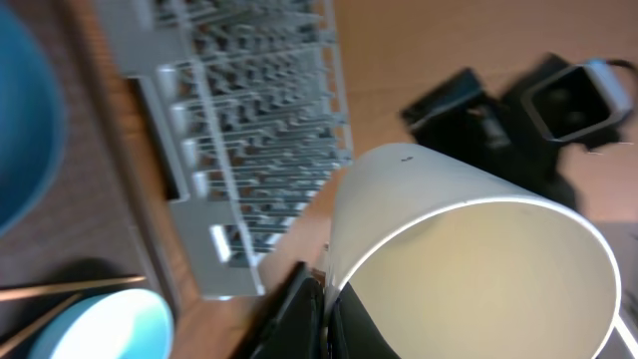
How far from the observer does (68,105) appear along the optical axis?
0.301m

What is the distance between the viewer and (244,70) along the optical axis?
545 mm

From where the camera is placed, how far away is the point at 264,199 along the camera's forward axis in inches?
22.77

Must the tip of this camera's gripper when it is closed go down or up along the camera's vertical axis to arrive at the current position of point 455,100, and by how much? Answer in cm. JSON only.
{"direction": "up", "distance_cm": 9.6}

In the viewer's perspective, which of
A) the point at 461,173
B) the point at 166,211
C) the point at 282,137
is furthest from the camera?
the point at 282,137

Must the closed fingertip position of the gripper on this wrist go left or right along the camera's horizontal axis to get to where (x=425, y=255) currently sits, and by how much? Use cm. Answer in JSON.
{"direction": "right", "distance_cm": 4.5}

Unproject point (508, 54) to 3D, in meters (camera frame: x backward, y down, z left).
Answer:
(-0.752, -0.295, -0.440)

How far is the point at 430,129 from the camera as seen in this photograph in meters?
0.267

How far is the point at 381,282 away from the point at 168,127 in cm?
31.3

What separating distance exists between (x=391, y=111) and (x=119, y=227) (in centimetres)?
72.4

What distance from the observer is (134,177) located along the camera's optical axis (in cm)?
36.3

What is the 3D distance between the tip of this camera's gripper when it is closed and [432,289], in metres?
0.057

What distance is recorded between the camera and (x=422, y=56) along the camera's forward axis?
32.04 inches

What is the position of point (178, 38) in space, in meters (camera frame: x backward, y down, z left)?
(-0.316, -0.139, 0.140)

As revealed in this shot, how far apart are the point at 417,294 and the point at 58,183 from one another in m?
0.323

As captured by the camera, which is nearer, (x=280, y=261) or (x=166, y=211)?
(x=166, y=211)

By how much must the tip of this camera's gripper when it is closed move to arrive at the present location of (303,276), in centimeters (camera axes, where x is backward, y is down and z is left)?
(-65.0, 18.8, 4.0)

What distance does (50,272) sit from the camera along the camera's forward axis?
0.282 m

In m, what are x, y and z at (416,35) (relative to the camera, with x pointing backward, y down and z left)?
(-0.801, -0.360, -0.236)

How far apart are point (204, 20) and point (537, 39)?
0.713 metres

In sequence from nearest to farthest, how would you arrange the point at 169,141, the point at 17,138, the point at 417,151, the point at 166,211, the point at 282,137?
the point at 417,151
the point at 17,138
the point at 169,141
the point at 166,211
the point at 282,137

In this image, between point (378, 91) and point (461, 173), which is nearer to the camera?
point (461, 173)

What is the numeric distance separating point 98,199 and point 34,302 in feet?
0.330

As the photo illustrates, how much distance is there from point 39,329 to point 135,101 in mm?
238

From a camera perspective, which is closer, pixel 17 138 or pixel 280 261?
pixel 17 138

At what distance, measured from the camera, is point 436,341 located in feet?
0.378

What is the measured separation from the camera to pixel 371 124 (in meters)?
0.923
